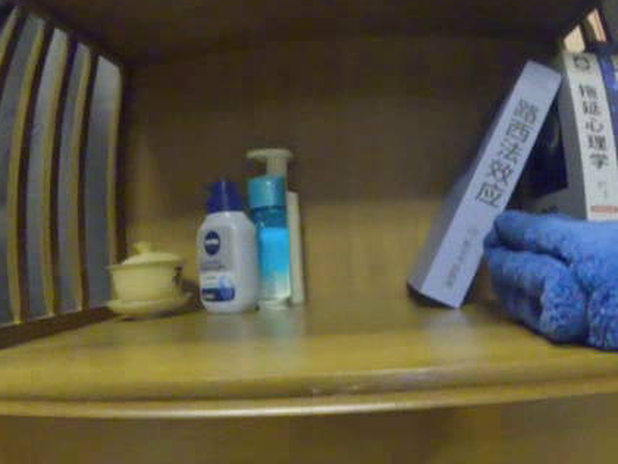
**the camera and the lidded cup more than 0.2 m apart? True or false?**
true

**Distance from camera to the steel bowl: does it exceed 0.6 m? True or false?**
steel bowl not found

